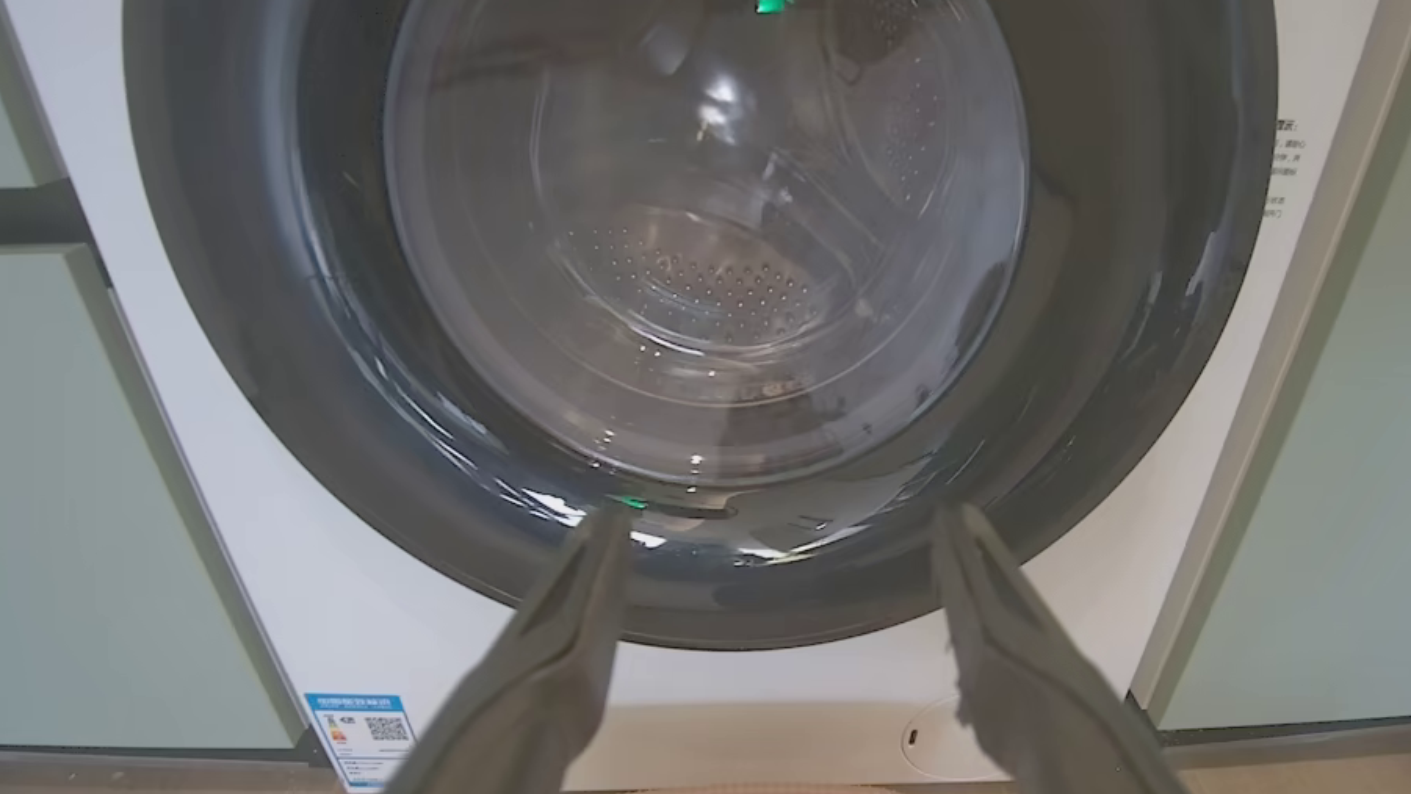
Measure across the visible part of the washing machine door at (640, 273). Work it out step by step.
Actual size ~ 47.5 cm
Edges: (176, 273), (1244, 273)
Size in the image = 1244 - 176 = 1068 px
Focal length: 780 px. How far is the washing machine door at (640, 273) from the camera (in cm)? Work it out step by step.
Distance = focal length * actual size / size in the image = 780 * 47.5 / 1068 = 34.7 cm
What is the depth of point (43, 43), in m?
0.310
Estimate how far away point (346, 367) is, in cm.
38.1
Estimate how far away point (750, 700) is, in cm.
55.6
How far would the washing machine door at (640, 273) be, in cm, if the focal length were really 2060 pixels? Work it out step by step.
Distance = focal length * actual size / size in the image = 2060 * 47.5 / 1068 = 91.6 cm
